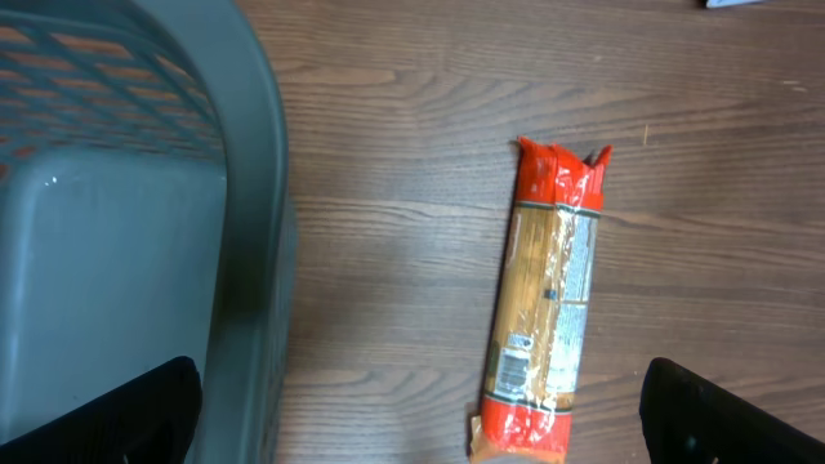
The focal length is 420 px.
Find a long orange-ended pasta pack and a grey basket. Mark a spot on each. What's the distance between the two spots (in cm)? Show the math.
Long orange-ended pasta pack: at (534, 355), depth ≈ 37.5 cm
Grey basket: at (150, 237), depth ≈ 36.2 cm
Offset in the image plane ≈ 35.4 cm
Depth offset = 37.5 − 36.2 = 1.3 cm
Distance = √(offset in the image plane² + depth offset²) = √(35.4² + 1.3²) = 35.4 cm
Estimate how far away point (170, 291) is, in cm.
36.4
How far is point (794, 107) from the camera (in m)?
0.43
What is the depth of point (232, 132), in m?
0.13
